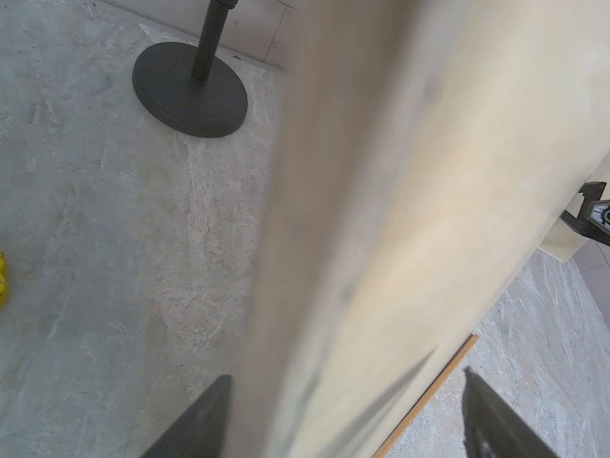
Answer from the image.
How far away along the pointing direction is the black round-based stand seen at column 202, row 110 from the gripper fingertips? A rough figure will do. Around 27cm to go.
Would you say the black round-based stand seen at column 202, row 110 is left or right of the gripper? The black round-based stand seen at column 202, row 110? left.
